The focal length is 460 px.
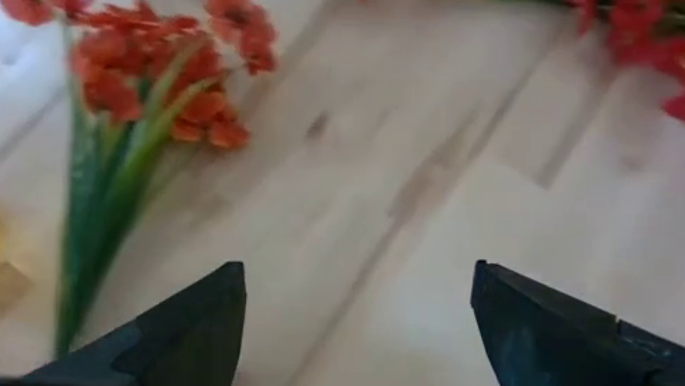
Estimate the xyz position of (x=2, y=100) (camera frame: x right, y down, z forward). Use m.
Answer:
(-0.207, -0.056, 0.265)

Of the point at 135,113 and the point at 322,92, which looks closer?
the point at 135,113

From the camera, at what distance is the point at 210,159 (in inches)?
10.20

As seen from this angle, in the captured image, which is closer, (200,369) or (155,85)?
(200,369)

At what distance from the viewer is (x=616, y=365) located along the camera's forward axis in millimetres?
64

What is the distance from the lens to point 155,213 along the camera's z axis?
0.813 feet

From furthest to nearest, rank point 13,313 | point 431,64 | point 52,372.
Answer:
point 431,64
point 13,313
point 52,372

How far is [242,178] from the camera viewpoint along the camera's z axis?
25.7cm

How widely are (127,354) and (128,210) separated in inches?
7.68

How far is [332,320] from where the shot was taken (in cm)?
23.5

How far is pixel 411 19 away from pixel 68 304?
0.26 metres

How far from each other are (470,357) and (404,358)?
1.32 inches

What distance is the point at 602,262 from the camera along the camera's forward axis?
25.0 cm

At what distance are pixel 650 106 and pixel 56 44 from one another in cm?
36.6

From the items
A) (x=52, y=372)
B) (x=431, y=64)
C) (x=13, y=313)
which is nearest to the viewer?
(x=52, y=372)

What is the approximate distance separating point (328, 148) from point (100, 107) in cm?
12.2

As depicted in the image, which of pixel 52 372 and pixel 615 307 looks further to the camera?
pixel 615 307

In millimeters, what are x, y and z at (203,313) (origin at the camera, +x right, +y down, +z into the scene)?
(-24, 20, 75)

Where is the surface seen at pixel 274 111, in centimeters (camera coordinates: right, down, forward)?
(-4.0, -4.8, 27.0)

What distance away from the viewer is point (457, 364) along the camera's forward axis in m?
0.23

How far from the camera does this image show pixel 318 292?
0.784 ft

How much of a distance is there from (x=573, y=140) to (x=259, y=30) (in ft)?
0.62

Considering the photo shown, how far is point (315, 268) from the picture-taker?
243 millimetres
